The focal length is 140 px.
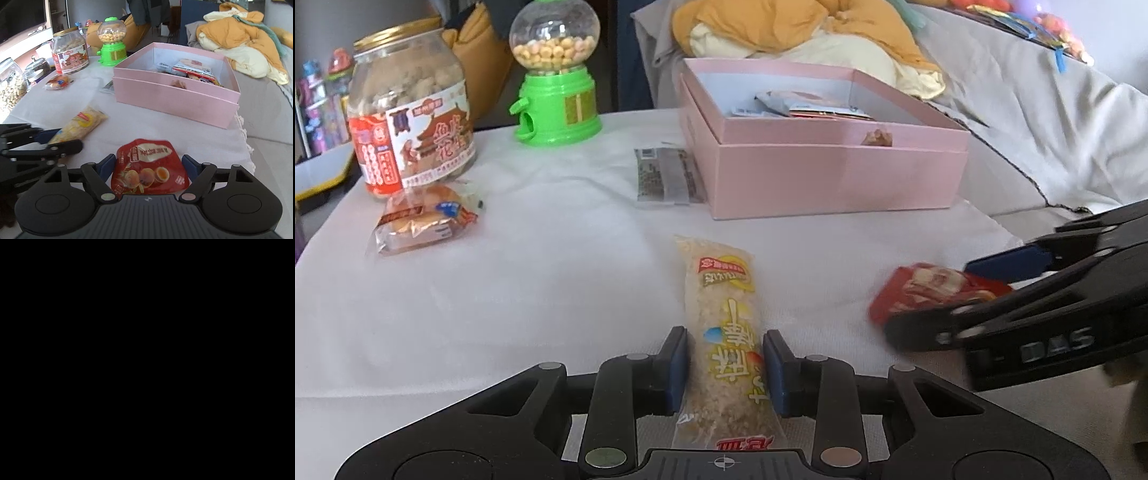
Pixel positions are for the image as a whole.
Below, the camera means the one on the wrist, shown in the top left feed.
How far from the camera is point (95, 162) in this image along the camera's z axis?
0.520 feet

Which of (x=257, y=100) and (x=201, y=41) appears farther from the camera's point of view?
(x=201, y=41)

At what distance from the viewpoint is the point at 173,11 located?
1.699m

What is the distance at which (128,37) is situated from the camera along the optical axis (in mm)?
1254

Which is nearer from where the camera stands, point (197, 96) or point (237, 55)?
point (197, 96)

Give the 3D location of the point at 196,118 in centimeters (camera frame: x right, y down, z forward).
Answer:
(7.5, -1.0, 20.7)

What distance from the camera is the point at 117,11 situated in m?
2.760

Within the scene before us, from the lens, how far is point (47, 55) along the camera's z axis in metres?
1.541

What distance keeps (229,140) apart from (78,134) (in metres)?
0.218

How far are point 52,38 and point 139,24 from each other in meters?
1.580

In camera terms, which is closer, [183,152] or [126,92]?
[183,152]

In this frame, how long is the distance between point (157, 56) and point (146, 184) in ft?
1.076

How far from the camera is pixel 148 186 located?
0.105 m

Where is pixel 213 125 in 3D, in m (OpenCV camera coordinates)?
(0.103, 0.002, 0.202)

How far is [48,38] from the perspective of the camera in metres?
1.398

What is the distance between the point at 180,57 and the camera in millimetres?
320

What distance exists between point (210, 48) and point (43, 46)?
2261mm

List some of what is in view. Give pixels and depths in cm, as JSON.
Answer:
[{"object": "red packet", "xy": [148, 165], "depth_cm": 11.4}, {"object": "long packet", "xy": [82, 125], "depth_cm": 17.6}, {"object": "open pink box", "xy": [165, 99], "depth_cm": 20.5}]
